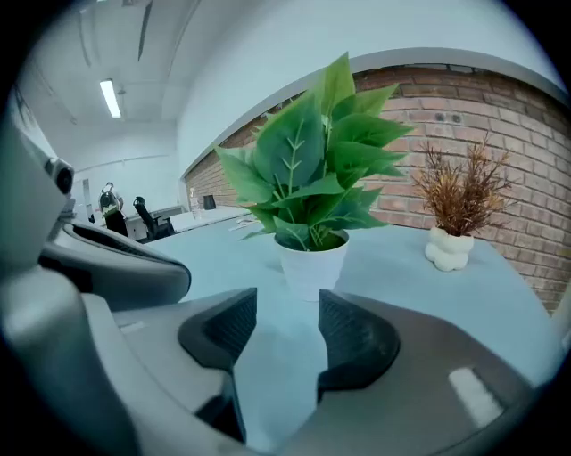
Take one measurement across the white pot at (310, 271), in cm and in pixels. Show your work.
Physical size ≈ 7.6 cm
Edge pixels: (285, 273), (342, 263)
Size in the image = √((342 - 285)² + (273 - 263)²) = 58 px
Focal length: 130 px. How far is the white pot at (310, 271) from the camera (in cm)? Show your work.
Depth = focal length · physical size / size in the image = 130 · 7.6 / 58 = 17.0 cm
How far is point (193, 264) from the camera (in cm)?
28.6
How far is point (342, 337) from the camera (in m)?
0.063
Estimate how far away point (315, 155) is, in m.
0.109
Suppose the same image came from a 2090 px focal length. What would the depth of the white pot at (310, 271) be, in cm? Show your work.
Depth = focal length · physical size / size in the image = 2090 · 7.6 / 58 = 273.9 cm
